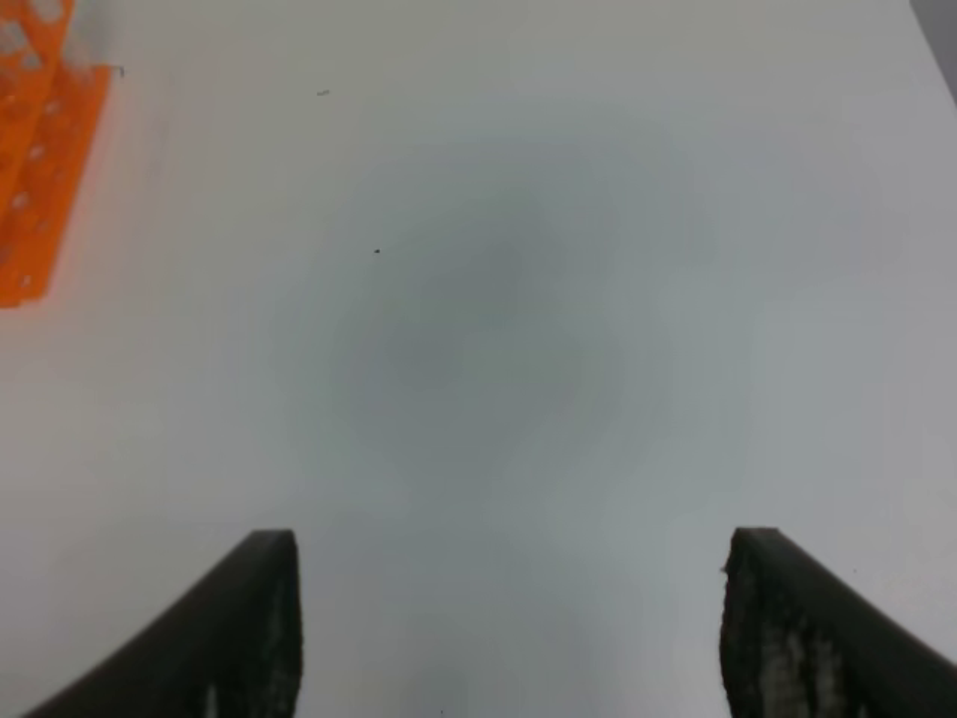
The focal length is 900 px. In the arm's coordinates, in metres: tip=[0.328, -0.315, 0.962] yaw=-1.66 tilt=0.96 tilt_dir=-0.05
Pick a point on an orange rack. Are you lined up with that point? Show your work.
Orange rack: at (51, 97)
Going straight down, the gripper lands: below the picture
Offset right in the picture ≈ -0.232 m
Offset up in the picture ≈ 0.328 m
Picture right, in the arm's axes = (cos(yaw), sin(yaw)) = (cos(-1.66), sin(-1.66)) = (-0.089, -0.996)
Picture up, in the arm's axes = (-sin(yaw), cos(yaw)) = (0.996, -0.089)
Move = offset right × picture right + offset up × picture up = -0.232 × (-0.089, -0.996) + 0.328 × (0.996, -0.089) = (0.347, 0.202) m
New position = tip + move = (0.328, -0.315) + (0.347, 0.202) = (0.675, -0.113) m
Length of the move = √(0.347² + 0.202²) = 0.402 m
Lined up (within 0.02 m)? 0.402 ≥ 0.02, so no
